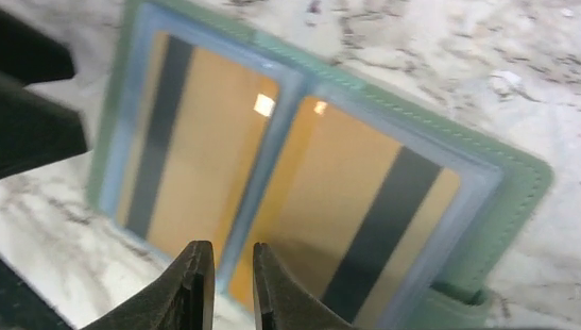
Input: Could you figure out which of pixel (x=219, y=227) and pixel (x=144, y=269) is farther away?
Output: pixel (x=144, y=269)
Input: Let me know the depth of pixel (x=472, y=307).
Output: 14.7 centimeters
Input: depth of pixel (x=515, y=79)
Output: 13.2 centimeters
